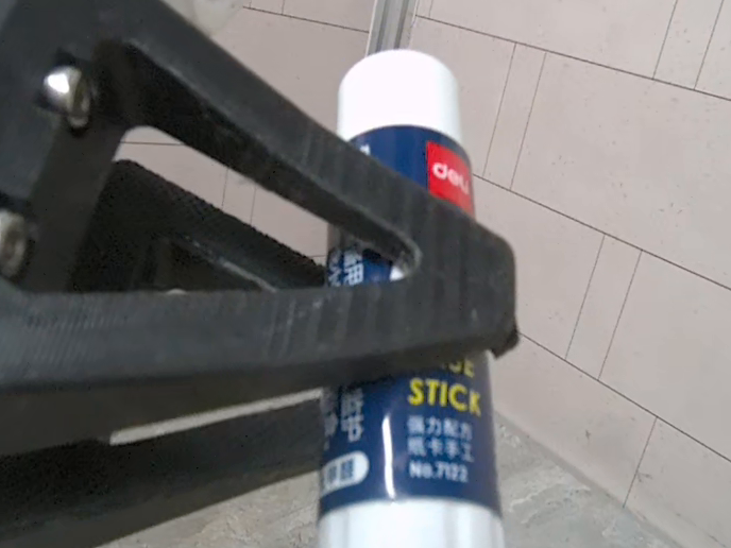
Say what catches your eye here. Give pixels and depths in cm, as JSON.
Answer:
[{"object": "glue stick", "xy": [410, 434], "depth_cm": 9.3}]

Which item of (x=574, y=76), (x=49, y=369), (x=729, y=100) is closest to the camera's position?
(x=49, y=369)

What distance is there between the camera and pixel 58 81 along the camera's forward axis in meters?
0.089

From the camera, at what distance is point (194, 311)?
0.274 feet

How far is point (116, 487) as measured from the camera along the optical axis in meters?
0.108

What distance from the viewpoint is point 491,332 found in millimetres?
97

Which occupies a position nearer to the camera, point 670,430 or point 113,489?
point 113,489

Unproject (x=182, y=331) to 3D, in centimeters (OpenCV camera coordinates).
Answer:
(-2.1, 0.6, 8.2)

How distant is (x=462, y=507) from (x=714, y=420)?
1.878ft

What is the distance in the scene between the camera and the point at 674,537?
24.24 inches

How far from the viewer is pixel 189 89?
98 mm

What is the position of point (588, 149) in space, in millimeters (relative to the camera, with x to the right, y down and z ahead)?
(207, -107, 652)

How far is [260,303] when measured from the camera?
8.8cm

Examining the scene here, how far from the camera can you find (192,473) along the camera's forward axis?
10.9 centimetres

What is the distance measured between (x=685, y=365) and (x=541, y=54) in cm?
30.1

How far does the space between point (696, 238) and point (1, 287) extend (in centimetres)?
59.8

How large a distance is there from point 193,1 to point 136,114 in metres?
0.063

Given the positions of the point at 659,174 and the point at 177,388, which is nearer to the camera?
the point at 177,388
